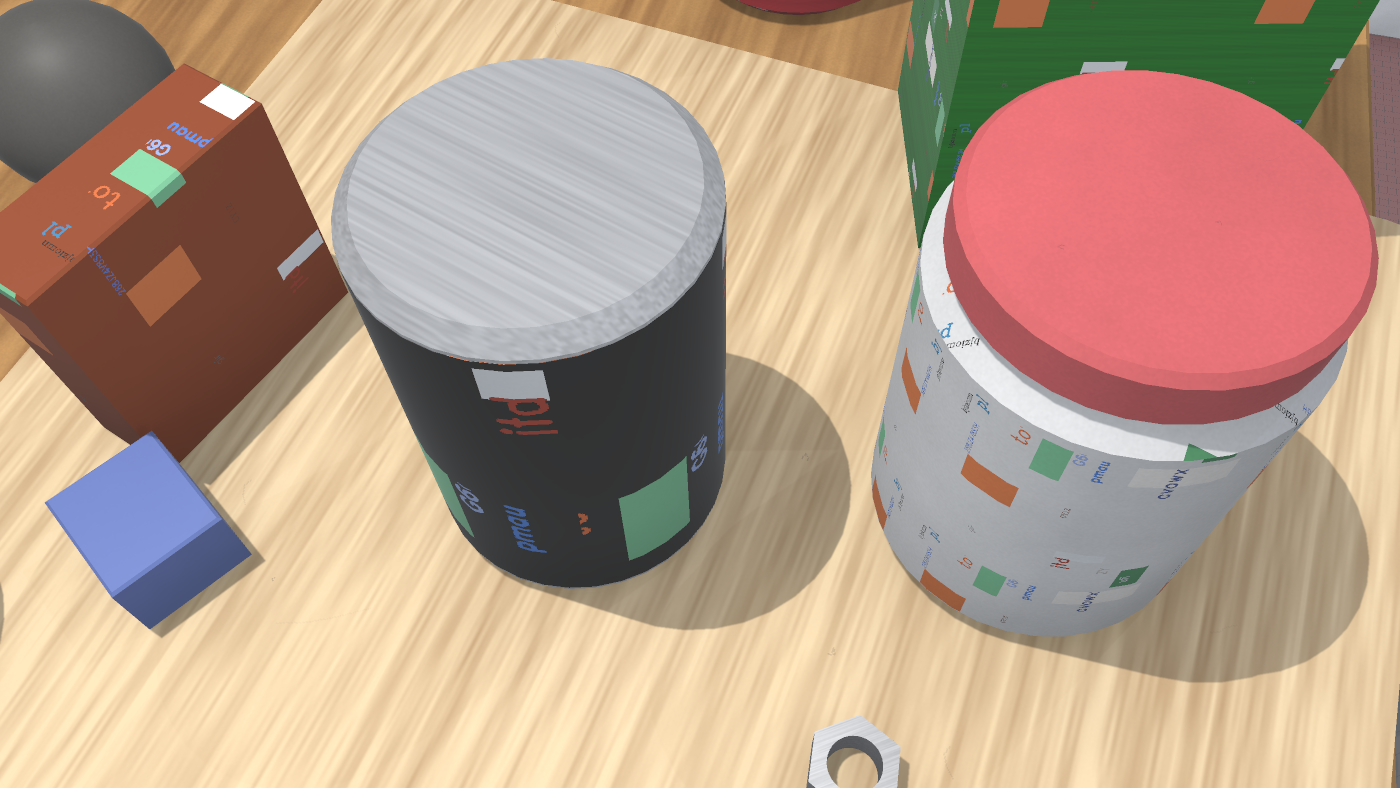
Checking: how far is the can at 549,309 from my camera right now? approximately 198 millimeters
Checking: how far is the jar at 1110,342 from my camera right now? approximately 189 millimeters
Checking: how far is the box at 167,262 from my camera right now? approximately 272 millimeters
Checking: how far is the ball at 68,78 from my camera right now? approximately 317 millimeters
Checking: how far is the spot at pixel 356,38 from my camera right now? approximately 396 millimeters
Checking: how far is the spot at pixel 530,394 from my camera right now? approximately 207 millimeters
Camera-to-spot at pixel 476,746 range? approximately 268 millimeters
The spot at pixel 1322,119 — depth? approximately 369 millimeters
